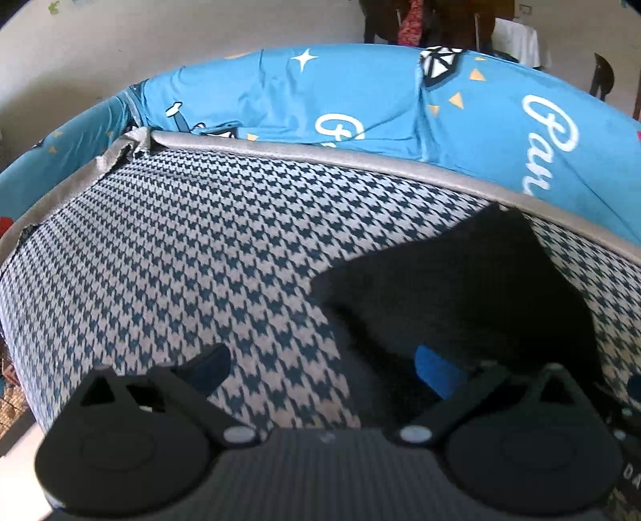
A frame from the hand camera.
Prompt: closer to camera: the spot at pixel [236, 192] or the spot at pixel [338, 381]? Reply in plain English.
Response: In this photo, of the spot at pixel [236, 192] and the spot at pixel [338, 381], the one closer to the camera is the spot at pixel [338, 381].

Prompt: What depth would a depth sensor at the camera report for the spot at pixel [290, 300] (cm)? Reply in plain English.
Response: The range from the camera to the spot at pixel [290, 300] is 25.9 cm.

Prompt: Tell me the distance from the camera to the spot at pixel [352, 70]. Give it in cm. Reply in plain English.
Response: The estimated depth of the spot at pixel [352, 70] from the camera is 34.9 cm.

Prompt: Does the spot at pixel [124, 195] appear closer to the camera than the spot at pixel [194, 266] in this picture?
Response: no

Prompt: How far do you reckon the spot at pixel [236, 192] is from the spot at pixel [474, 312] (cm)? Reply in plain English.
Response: The spot at pixel [236, 192] and the spot at pixel [474, 312] sit about 32.8 cm from each other.

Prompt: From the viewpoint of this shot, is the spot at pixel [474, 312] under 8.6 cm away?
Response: no

